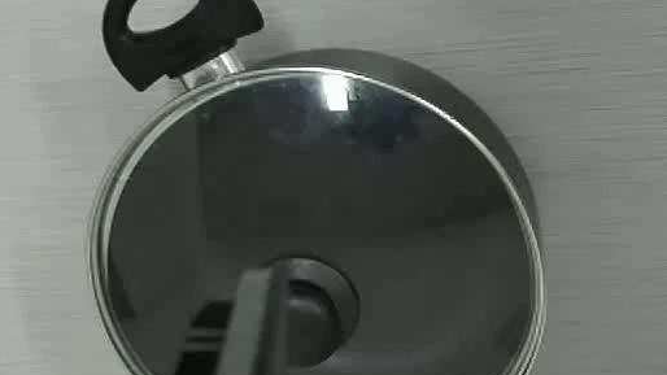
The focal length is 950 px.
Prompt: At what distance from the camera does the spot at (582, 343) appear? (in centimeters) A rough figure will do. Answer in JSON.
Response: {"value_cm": 61}

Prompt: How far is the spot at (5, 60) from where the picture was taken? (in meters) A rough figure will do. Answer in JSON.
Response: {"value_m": 0.62}

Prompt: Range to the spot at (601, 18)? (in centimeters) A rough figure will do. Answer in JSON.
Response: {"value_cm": 54}

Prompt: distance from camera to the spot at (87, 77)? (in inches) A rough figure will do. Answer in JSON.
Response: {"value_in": 24}

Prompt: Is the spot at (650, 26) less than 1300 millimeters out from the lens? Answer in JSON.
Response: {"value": true}

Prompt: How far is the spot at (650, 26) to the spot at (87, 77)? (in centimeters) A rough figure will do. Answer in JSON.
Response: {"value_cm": 35}

